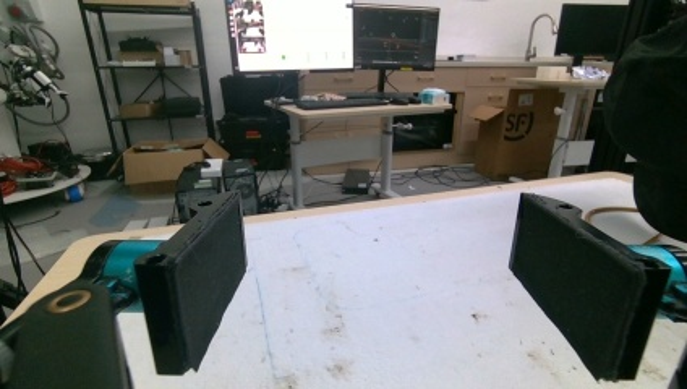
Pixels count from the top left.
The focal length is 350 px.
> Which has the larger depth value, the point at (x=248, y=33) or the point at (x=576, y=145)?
The point at (x=576, y=145)
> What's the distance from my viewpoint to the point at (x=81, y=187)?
2.34 meters
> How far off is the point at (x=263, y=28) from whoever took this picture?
1.58 meters
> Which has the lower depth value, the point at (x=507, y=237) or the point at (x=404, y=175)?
The point at (x=507, y=237)
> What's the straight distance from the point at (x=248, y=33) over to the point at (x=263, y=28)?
0.07 meters
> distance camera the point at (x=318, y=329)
0.28 meters
